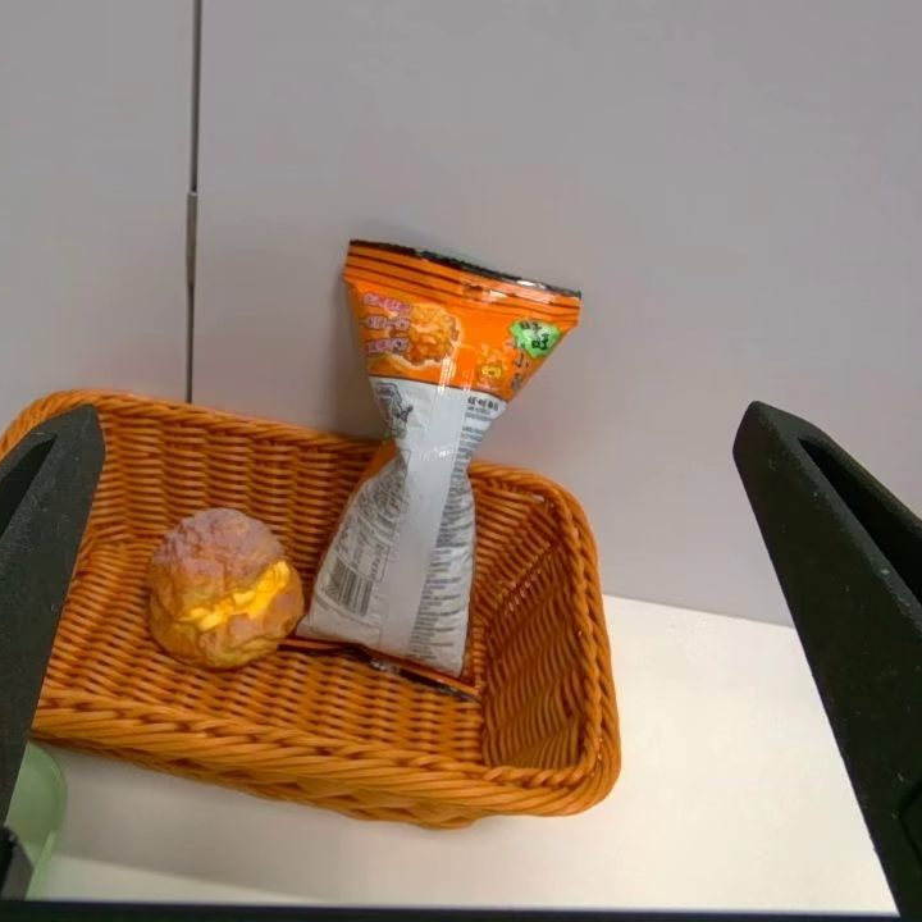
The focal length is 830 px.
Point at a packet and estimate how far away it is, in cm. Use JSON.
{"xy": [466, 324], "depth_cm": 36.7}
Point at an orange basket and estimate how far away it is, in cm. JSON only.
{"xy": [534, 727], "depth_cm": 36.6}
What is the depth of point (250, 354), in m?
0.427
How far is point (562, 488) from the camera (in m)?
0.444
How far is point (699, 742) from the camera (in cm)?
43.6
